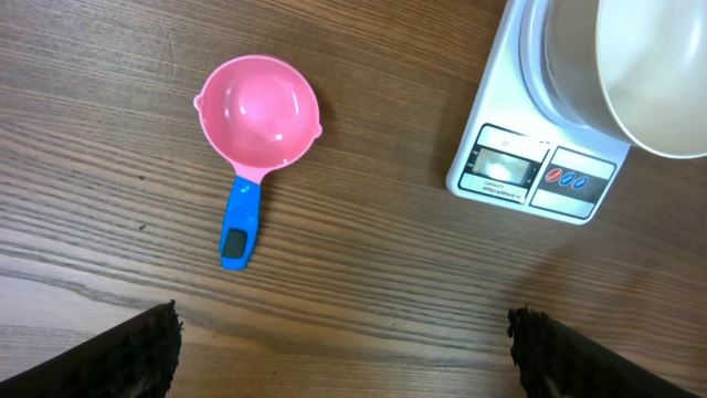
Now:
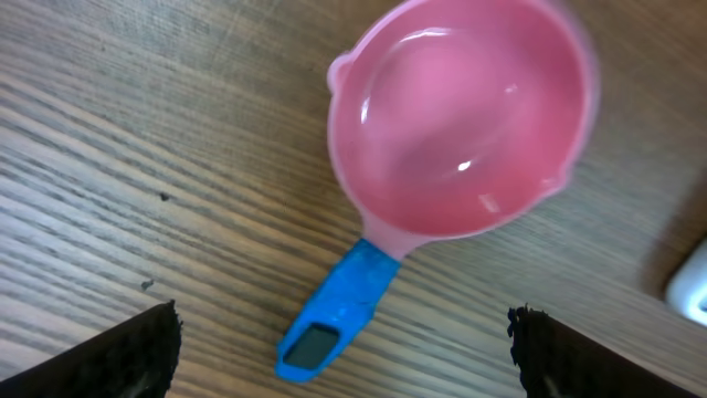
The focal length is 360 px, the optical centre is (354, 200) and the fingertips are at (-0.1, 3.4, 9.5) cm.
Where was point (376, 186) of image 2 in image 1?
[239, 150]
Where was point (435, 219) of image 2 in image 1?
[269, 160]
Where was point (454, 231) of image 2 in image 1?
[279, 164]
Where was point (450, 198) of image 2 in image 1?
[274, 150]
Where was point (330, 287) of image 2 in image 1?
[231, 206]
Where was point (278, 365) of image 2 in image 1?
[222, 260]
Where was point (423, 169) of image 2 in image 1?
[264, 139]
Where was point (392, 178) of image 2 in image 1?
[250, 146]
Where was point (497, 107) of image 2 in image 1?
[287, 106]
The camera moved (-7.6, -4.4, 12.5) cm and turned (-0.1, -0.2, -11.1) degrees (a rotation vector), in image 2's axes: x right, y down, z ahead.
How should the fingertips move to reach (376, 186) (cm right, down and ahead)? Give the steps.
In image 1: (239, 150)
Lens distortion: small
With the camera's turn undone = (239, 150) rotated by (0.1, 0.2, 11.1) degrees = (252, 128)
Parallax in x = 252 - 376 = -124 px
Pixels from centre = 252 - 354 = -102 px
Depth = (focal length * move right - pixels from centre * move ahead) / parallax = (360 * (-7.6) - (-102) * 12.5) / (-124) = (-2736 - (-1275)) / (-124) = -1461 / (-124) = 11.8 cm
Right of the camera = (x - centre x) * depth / focal length = (376 - 354) * 11.8 / 360 = 0.7 cm
Down from the camera = (y - centre y) * depth / focal length = (186 - 200) * 11.8 / 360 = -0.5 cm
From the fingertips = (right, down, depth) - fingertips = (0.7, -0.5, 11.8) - (-0.1, 3.4, 9.5) = (0.8, -3.9, 2.3) cm
Between the fingers? no
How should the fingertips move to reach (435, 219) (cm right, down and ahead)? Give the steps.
In image 1: (269, 160)
Lens distortion: small
With the camera's turn undone = (269, 160) rotated by (0.1, 0.2, 11.1) degrees = (280, 144)
Parallax in x = 280 - 435 = -155 px
Pixels from centre = 280 - 354 = -74 px
Depth = (focal length * move right - pixels from centre * move ahead) / parallax = (360 * (-7.6) - (-74) * 12.5) / (-155) = (-2736 - (-925)) / (-155) = -1811 / (-155) = 11.7 cm
Right of the camera = (x - centre x) * depth / focal length = (435 - 354) * 11.7 / 360 = 2.6 cm
Down from the camera = (y - centre y) * depth / focal length = (219 - 200) * 11.7 / 360 = 0.6 cm
From the fingertips = (right, down, depth) - fingertips = (2.6, 0.6, 11.7) - (-0.1, 3.4, 9.5) = (2.7, -2.8, 2.2) cm
Between the fingers? no
